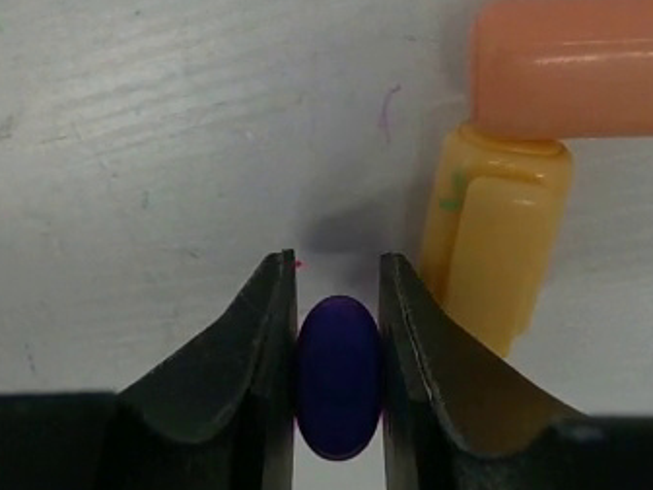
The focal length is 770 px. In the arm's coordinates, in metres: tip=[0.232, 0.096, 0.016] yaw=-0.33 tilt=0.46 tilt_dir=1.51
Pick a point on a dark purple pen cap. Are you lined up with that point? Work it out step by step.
Dark purple pen cap: at (337, 378)
Where the gripper would land: (338, 243)
Gap right in the image ~ 0.004 m
Gap up in the image ~ -0.008 m
Image right, in the arm's axes = (cos(yaw), sin(yaw)) = (cos(-0.33), sin(-0.33)) = (0.946, -0.324)
Image up, in the arm's axes = (-sin(yaw), cos(yaw)) = (0.324, 0.946)
Move = gap right * image right + gap up * image up = 0.004 * (0.946, -0.324) + (-0.008) * (0.324, 0.946) = (0.001, -0.009) m
Goal = tip + move = (0.232, 0.096) + (0.001, -0.009) = (0.233, 0.087) m
Length of the move = sqrt(0.001**2 + (-0.009)**2) = 0.009 m
Lined up (within 0.02 m)? 0.009 < 0.02, so yes
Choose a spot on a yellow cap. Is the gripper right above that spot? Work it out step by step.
Yellow cap: at (490, 228)
Where the gripper would land: (338, 243)
Gap right in the image ~ 0.028 m
Gap up in the image ~ 0.011 m
Image right, in the arm's axes = (cos(yaw), sin(yaw)) = (cos(-0.33), sin(-0.33)) = (0.946, -0.324)
Image up, in the arm's axes = (-sin(yaw), cos(yaw)) = (0.324, 0.946)
Move = gap right * image right + gap up * image up = 0.028 * (0.946, -0.324) + 0.011 * (0.324, 0.946) = (0.030, 0.001) m
Goal = tip + move = (0.232, 0.096) + (0.030, 0.001) = (0.262, 0.097) m
Length of the move = sqrt(0.030**2 + 0.001**2) = 0.030 m
Lined up (within 0.02 m)? 0.030 >= 0.02, so no
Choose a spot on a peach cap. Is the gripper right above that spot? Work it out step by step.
Peach cap: at (605, 63)
Where the gripper would land: (338, 243)
Gap right in the image ~ 0.043 m
Gap up in the image ~ 0.041 m
Image right, in the arm's axes = (cos(yaw), sin(yaw)) = (cos(-0.33), sin(-0.33)) = (0.946, -0.324)
Image up, in the arm's axes = (-sin(yaw), cos(yaw)) = (0.324, 0.946)
Move = gap right * image right + gap up * image up = 0.043 * (0.946, -0.324) + 0.041 * (0.324, 0.946) = (0.054, 0.025) m
Goal = tip + move = (0.232, 0.096) + (0.054, 0.025) = (0.286, 0.121) m
Length of the move = sqrt(0.054**2 + 0.025**2) = 0.060 m
Lined up (within 0.02 m)? 0.060 >= 0.02, so no
